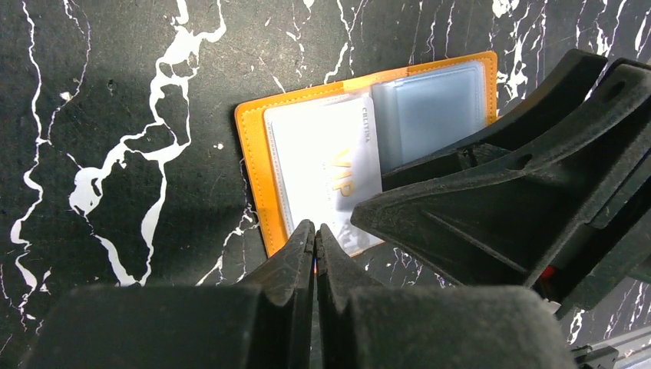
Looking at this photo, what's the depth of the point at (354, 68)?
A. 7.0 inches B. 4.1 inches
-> A
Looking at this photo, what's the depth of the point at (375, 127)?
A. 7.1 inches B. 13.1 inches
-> A
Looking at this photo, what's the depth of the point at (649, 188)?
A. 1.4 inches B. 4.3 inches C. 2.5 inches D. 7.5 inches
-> B
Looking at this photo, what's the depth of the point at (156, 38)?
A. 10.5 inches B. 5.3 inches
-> B
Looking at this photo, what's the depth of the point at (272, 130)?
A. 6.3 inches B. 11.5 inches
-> A
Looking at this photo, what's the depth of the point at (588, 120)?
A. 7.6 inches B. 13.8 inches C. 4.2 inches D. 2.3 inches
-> C
